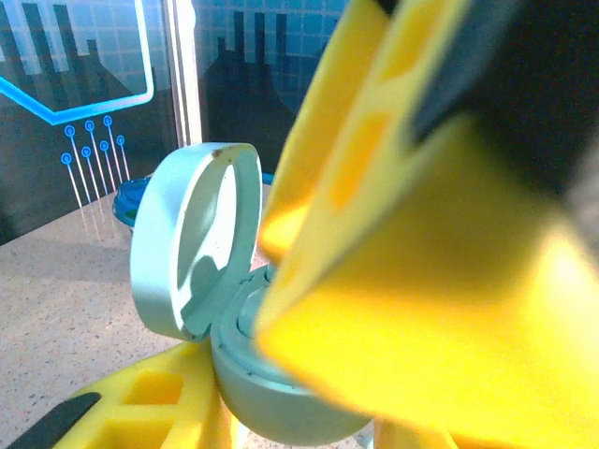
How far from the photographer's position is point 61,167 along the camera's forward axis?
564 millimetres

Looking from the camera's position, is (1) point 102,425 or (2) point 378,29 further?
(2) point 378,29

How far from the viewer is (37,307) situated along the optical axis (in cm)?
40.2

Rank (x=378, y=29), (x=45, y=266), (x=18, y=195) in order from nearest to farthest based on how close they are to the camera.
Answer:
(x=378, y=29), (x=45, y=266), (x=18, y=195)

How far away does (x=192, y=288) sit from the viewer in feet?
0.268

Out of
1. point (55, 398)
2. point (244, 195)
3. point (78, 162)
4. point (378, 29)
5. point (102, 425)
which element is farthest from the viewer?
point (78, 162)

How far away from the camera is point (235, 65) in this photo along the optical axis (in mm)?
709

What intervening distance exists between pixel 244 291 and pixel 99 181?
0.653m

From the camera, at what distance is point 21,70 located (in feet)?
1.584

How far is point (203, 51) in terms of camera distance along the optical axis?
0.720m

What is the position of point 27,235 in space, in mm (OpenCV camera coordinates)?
(-398, 17, 527)

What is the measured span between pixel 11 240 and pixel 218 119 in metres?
0.434

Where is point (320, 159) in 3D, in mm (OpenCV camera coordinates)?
(5, -14, 81)

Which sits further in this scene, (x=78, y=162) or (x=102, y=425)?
(x=78, y=162)

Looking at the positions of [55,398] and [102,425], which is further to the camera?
[55,398]

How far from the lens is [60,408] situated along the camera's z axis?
0.056 m

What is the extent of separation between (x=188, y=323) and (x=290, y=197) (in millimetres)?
34

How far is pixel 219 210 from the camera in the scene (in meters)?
0.095

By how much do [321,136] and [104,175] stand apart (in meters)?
0.667

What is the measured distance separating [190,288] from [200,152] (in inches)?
1.24

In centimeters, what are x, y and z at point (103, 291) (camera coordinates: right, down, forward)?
(-23.4, 8.0, 43.1)

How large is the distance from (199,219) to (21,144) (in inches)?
22.23

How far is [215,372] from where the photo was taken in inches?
2.70
